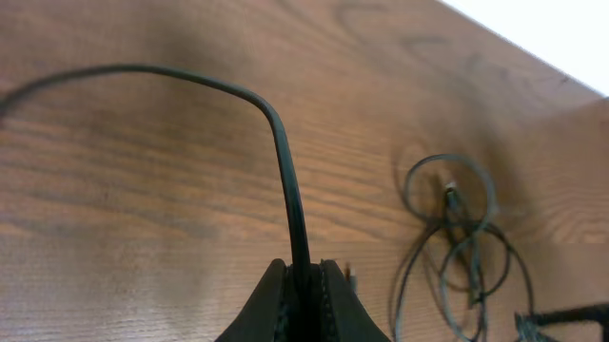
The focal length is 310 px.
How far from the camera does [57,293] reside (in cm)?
18.1

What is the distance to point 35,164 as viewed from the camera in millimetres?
188

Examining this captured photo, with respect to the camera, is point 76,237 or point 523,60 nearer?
point 76,237

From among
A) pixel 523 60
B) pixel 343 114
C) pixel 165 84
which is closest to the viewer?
pixel 165 84

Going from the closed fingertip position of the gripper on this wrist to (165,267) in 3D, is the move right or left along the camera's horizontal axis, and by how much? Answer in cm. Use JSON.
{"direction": "left", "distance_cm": 9.7}

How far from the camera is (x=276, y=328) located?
63 millimetres

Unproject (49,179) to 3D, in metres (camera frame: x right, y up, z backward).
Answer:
(-0.160, -0.005, -0.190)

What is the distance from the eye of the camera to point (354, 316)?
6.1cm

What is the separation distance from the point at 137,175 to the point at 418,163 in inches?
11.40

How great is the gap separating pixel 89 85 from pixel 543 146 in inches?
26.18

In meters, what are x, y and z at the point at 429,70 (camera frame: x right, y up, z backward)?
(0.166, 0.136, -0.416)

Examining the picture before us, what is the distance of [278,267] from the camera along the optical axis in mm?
84

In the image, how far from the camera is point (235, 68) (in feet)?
0.89

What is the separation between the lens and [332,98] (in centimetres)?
32.0

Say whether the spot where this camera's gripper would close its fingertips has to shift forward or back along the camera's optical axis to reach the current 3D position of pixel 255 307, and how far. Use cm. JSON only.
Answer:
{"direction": "back", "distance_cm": 3.1}

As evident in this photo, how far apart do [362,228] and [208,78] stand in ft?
0.64

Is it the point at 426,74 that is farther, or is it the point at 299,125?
the point at 426,74

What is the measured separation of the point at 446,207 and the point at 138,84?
348mm

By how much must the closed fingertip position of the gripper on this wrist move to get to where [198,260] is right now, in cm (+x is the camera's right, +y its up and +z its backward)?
(-7.8, -3.1, -12.8)

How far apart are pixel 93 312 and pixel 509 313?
456 millimetres

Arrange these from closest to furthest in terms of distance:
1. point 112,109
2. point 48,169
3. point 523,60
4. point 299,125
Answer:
1. point 48,169
2. point 112,109
3. point 299,125
4. point 523,60

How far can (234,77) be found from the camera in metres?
0.27

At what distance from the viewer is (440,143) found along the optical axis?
0.40 m

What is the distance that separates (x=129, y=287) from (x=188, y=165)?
0.09 m

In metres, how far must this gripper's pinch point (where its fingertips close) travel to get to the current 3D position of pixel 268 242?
0.16

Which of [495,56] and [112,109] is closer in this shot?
[112,109]

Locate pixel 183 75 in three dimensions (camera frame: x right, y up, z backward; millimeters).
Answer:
(-99, 76, -245)
